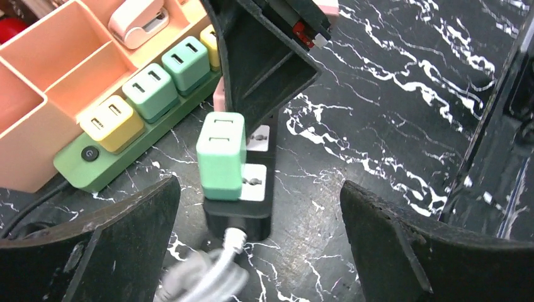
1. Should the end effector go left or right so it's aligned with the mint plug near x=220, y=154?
left
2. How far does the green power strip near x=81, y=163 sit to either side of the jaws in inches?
7 left
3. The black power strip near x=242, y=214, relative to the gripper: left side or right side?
left
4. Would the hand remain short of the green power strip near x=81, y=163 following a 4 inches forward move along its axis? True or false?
false
